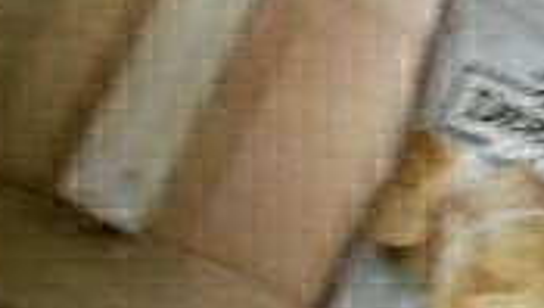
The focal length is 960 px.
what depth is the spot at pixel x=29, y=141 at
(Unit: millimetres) 374 mm.
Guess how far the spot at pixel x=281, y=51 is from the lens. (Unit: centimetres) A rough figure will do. 37 cm.
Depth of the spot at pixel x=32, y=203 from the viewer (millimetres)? 374 mm.
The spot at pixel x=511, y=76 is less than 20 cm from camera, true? No.
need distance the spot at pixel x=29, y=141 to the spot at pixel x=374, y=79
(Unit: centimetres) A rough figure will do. 13 cm.
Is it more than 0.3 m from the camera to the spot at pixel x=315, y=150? Yes.
